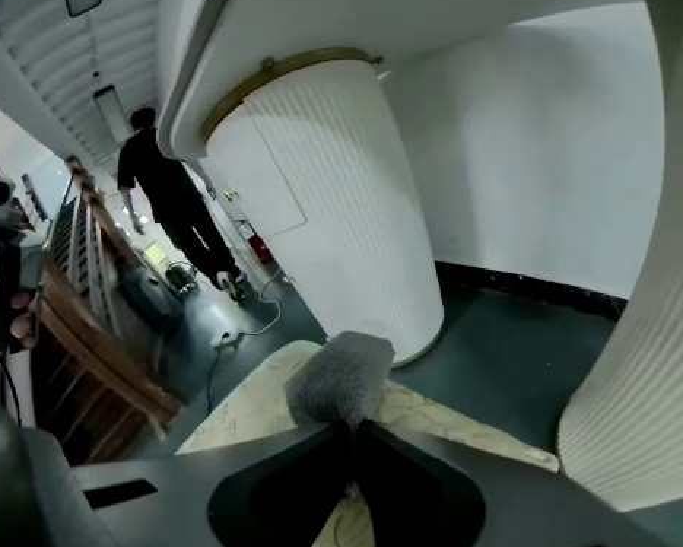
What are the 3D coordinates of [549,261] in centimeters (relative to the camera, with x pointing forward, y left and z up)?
(48.4, -58.7, 5.5)

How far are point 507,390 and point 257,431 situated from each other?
0.565 m

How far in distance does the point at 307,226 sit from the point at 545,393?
2.121 feet

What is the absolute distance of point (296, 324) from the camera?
3.479ft

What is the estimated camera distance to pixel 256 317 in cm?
130.3

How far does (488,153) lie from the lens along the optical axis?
1.566 feet

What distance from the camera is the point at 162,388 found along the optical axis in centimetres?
80.3

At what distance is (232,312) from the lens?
1520 millimetres

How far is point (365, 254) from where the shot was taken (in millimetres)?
430

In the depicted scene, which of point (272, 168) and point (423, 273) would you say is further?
point (423, 273)

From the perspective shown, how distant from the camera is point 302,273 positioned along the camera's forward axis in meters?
0.484

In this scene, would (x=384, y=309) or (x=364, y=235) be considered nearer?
(x=364, y=235)

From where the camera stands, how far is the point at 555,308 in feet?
1.658

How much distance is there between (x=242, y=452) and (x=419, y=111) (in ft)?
2.461

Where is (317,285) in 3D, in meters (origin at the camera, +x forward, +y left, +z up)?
(0.488, 0.054, -0.025)

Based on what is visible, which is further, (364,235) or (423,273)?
(423,273)

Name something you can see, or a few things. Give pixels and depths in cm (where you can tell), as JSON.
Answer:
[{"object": "person", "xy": [174, 209]}, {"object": "seat", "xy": [254, 396], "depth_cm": 16.7}, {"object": "cloth", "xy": [342, 375]}]

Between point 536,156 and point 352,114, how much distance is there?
43.5cm
